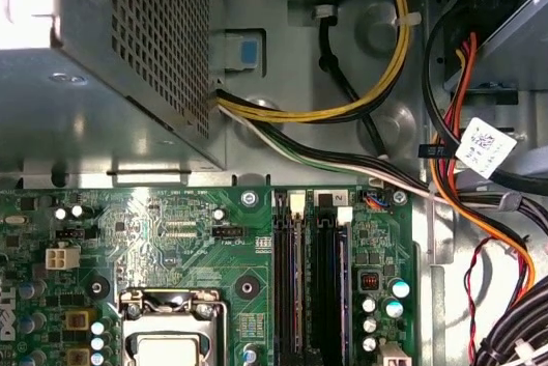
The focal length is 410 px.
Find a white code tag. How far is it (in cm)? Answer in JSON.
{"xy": [485, 147], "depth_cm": 11.8}
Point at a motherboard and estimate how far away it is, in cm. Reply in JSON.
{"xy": [108, 309], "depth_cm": 20.1}
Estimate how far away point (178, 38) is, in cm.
13.0
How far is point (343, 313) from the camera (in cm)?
18.3
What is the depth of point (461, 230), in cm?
20.6
